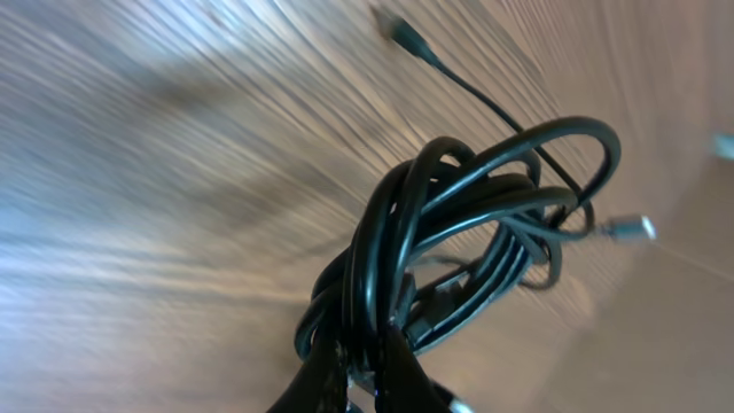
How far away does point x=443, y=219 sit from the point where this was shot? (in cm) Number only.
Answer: 9.9
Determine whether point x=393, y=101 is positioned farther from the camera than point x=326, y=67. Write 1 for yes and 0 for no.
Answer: 1
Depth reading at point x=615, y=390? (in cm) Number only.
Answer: 70.1
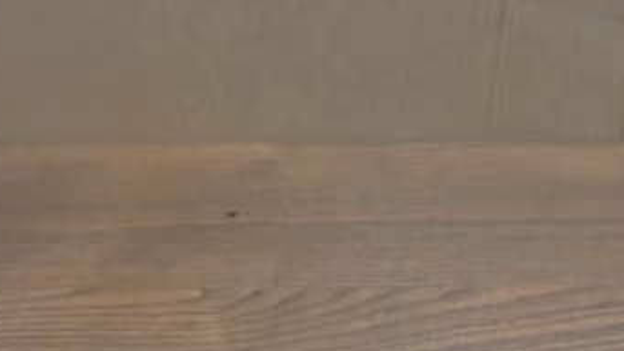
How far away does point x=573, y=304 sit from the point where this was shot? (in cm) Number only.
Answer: 37.3
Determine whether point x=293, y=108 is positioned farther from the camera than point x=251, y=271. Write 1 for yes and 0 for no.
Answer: 1
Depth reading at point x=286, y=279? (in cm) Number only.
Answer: 41.0
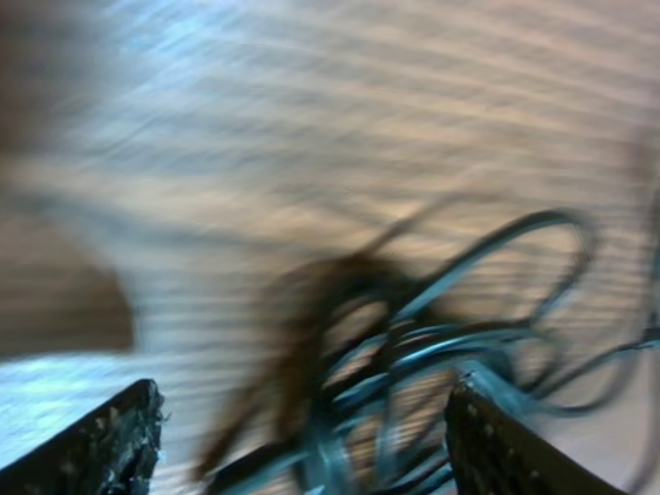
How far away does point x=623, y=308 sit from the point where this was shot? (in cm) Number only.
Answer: 26.4
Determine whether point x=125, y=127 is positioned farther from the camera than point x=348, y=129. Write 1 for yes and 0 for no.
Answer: 0
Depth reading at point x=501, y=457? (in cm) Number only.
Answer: 7.2
